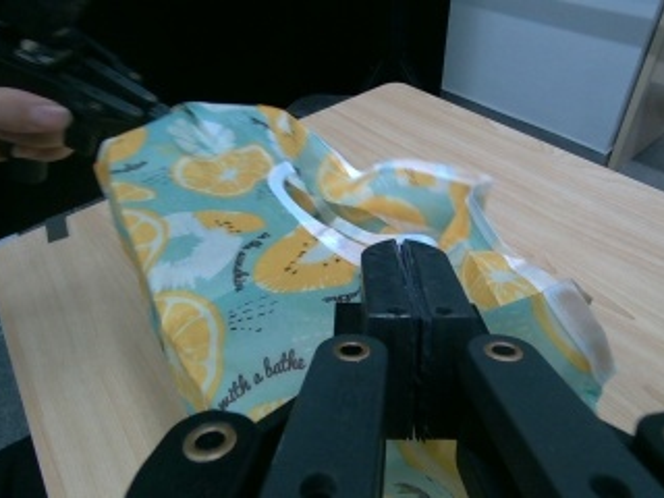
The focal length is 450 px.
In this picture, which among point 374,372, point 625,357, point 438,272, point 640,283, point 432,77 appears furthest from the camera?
point 432,77

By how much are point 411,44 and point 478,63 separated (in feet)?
0.83

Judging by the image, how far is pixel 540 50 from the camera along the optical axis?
1406mm

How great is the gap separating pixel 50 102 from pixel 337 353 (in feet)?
0.93

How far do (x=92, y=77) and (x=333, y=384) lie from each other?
0.30 m

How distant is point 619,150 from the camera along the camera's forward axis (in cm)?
137.0

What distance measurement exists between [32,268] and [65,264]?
3.4 cm

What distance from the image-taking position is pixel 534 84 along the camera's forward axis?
4.845ft

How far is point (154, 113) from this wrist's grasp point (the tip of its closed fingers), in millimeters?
250

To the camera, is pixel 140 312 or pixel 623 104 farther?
pixel 623 104

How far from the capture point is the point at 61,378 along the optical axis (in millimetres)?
369

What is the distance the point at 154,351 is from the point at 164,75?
1.01 metres

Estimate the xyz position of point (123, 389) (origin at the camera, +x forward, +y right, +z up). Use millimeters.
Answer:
(356, -159, -108)

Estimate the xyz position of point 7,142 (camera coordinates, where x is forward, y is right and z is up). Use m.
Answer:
(0.311, -0.215, 0.071)

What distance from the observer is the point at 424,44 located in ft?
5.31

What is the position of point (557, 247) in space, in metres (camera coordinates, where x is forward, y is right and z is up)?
(0.417, 0.215, 0.001)

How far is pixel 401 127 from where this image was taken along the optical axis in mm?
614

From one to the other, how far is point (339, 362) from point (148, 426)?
31.3 centimetres

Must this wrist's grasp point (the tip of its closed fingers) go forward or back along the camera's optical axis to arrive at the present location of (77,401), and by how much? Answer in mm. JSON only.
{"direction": "forward", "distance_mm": 241}

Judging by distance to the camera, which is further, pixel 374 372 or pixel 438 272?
pixel 438 272

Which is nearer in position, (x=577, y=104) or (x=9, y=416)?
(x=9, y=416)

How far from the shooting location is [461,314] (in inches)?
3.06

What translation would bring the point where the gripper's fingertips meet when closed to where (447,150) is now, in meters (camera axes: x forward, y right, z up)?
(0.450, 0.130, 0.131)

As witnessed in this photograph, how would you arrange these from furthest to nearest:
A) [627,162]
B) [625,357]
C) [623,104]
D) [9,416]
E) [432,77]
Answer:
[432,77] > [627,162] > [623,104] > [9,416] > [625,357]

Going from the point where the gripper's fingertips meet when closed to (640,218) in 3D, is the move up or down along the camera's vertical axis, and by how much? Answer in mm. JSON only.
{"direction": "up", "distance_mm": 37}

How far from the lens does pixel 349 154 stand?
0.57 meters

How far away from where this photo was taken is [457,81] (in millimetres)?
1719
